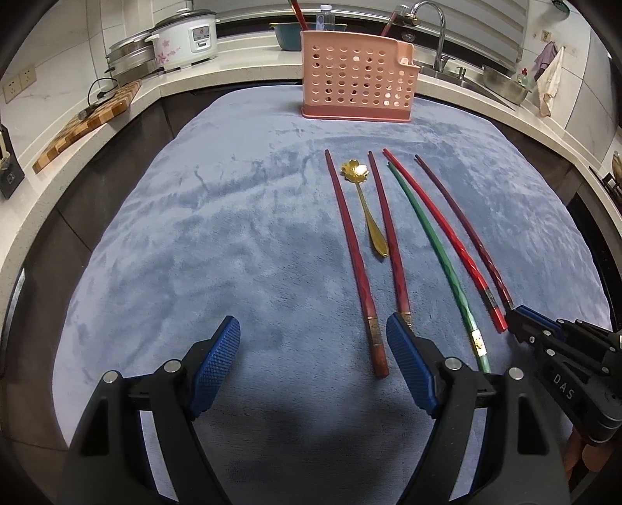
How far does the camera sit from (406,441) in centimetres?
10.1

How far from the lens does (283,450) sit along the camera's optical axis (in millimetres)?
100

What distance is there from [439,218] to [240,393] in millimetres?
215

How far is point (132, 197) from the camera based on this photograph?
0.757 ft

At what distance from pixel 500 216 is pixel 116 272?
0.397 m

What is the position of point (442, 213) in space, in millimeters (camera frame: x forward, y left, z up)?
(209, -130, 39)

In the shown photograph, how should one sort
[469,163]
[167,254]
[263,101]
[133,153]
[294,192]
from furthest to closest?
[133,153], [263,101], [469,163], [294,192], [167,254]

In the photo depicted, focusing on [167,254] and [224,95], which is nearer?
[167,254]

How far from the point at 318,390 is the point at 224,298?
0.086m

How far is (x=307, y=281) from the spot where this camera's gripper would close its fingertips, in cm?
3.8

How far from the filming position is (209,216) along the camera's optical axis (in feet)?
0.647

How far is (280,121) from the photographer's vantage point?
32.3 centimetres

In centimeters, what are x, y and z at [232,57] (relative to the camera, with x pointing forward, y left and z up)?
(58.5, 27.3, 67.0)

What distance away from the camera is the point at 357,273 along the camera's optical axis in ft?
0.551

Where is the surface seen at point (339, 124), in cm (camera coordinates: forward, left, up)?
(31.7, -4.1, 18.9)

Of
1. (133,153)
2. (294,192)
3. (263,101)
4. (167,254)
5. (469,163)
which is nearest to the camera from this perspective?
(167,254)

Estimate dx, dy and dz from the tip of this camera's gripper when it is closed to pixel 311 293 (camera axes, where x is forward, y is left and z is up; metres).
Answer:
(0.029, 0.000, 0.007)

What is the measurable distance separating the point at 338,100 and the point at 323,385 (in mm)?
362

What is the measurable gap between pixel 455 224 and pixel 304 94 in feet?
0.917

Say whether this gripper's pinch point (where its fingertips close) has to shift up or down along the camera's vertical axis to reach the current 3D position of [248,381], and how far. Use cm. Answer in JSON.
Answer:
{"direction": "down", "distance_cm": 4.2}

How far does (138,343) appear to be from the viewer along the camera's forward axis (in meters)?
0.129

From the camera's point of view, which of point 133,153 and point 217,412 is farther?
point 133,153

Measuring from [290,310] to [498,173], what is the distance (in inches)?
13.59

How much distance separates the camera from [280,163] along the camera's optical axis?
248 millimetres

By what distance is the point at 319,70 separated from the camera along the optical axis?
0.269 m

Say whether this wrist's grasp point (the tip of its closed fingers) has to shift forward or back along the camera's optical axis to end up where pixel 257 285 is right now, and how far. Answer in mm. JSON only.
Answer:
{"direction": "forward", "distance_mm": 30}
